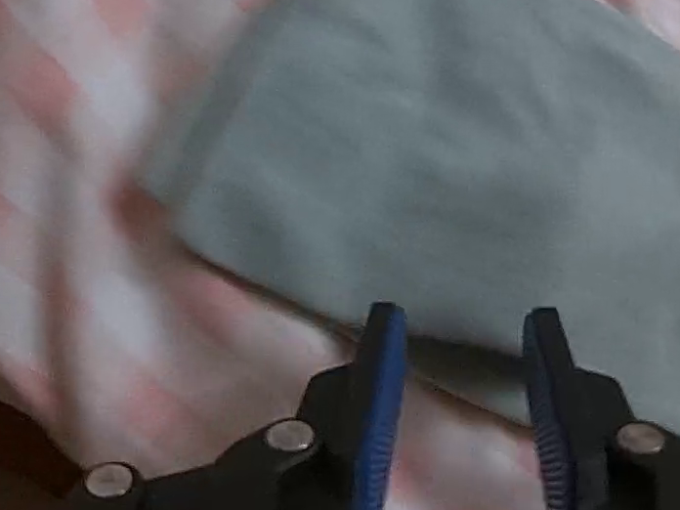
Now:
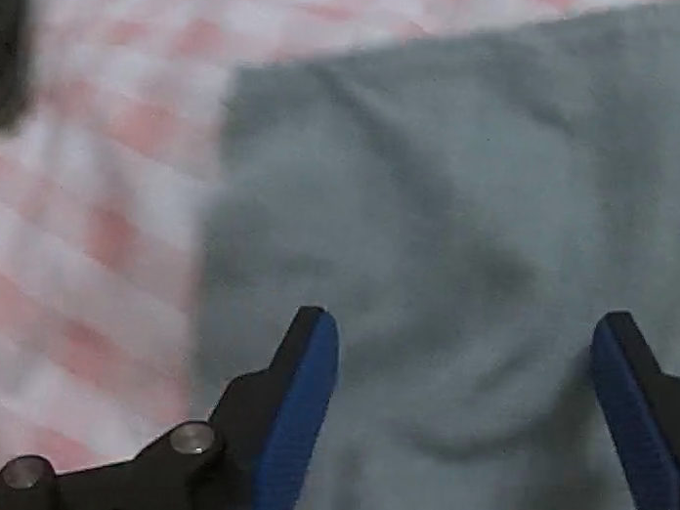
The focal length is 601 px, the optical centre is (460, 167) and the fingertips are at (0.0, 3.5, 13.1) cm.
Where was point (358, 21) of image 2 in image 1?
out of view
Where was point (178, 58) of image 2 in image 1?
out of view
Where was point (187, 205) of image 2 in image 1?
out of view
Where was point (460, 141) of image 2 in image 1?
[493, 17]
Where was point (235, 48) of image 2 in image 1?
out of view
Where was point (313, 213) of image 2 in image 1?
[378, 1]
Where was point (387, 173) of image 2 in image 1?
[435, 8]
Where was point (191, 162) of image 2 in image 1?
out of view
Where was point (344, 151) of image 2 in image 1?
out of view
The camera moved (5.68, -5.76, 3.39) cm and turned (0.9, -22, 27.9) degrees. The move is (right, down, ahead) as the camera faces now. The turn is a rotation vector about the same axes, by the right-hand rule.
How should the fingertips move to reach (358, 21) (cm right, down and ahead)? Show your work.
Same point in image 1: out of view, so can't triangulate
Depth by eye ≈ 19.0 cm
Right of the camera ≈ -3.4 cm
Down from the camera ≈ -4.8 cm
From the fingertips = (right, down, depth) - fingertips = (-3.4, -4.8, 19.0) - (0.0, 3.5, 13.1) = (-3.4, -8.3, 5.9) cm
Would the fingertips close on that exact spot? no
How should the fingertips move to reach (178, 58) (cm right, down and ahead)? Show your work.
Same point in image 1: out of view, so can't triangulate
Depth by eye ≈ 17.1 cm
Right of the camera ≈ -8.8 cm
Down from the camera ≈ -3.4 cm
From the fingertips = (right, down, depth) - fingertips = (-8.8, -3.4, 17.1) - (0.0, 3.5, 13.1) = (-8.8, -6.9, 4.0) cm
Would the fingertips close on that exact spot? no
